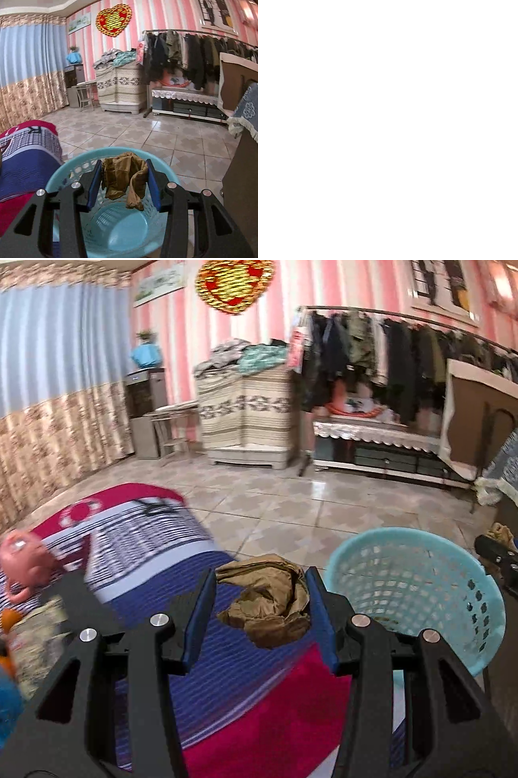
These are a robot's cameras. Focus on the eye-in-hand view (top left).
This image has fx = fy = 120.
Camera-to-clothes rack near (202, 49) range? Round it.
1.1 meters
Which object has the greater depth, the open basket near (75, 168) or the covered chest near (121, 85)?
the covered chest
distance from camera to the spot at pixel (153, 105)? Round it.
1.9 meters
